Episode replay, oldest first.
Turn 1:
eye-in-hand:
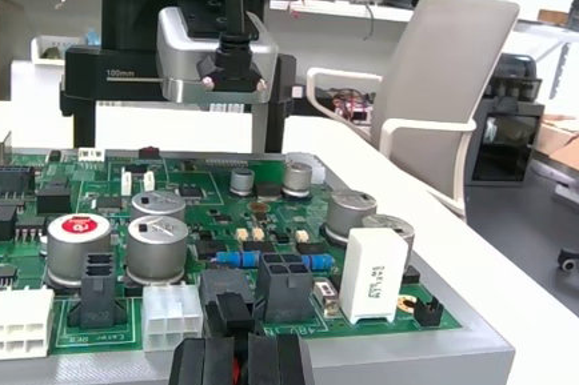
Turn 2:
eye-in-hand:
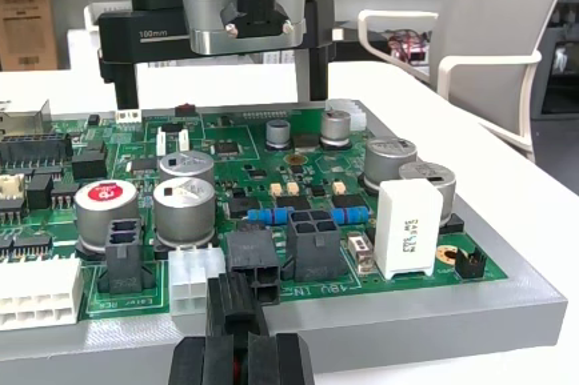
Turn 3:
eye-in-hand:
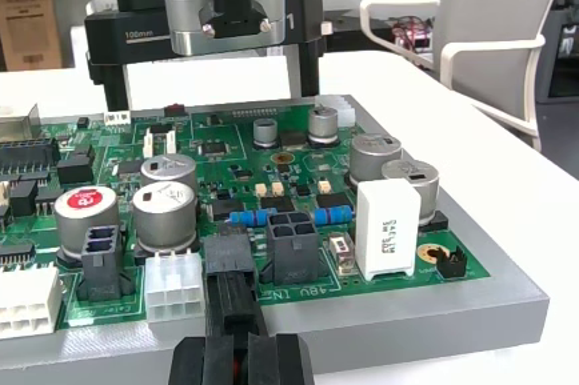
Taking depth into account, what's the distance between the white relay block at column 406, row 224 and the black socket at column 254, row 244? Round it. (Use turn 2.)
Approx. 0.04 meters.

